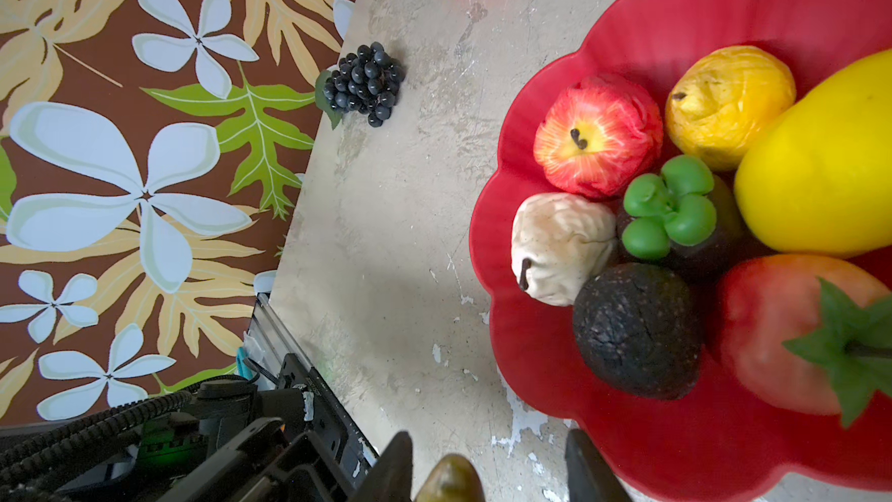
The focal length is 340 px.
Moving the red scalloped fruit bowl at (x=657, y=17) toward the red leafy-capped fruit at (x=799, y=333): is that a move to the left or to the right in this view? Right.
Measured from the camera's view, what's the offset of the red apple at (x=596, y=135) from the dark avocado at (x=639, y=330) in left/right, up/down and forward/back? 5 mm left; 90 mm up; 40 mm forward.
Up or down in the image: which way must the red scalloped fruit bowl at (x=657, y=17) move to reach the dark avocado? Down.
